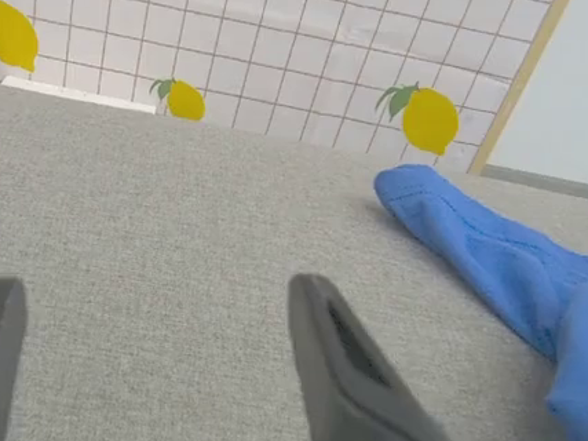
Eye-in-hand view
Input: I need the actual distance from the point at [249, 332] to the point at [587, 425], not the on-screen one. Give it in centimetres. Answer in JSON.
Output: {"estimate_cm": 11.2}
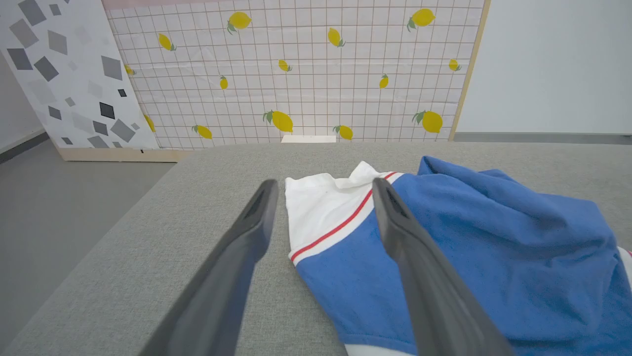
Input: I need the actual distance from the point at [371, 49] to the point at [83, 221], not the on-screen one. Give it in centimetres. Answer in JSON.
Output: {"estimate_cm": 106.4}
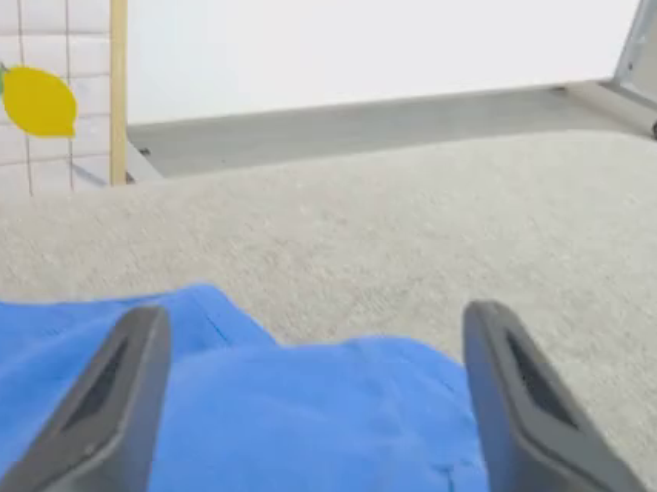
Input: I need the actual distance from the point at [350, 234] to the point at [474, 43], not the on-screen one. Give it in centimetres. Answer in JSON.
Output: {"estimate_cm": 89.1}
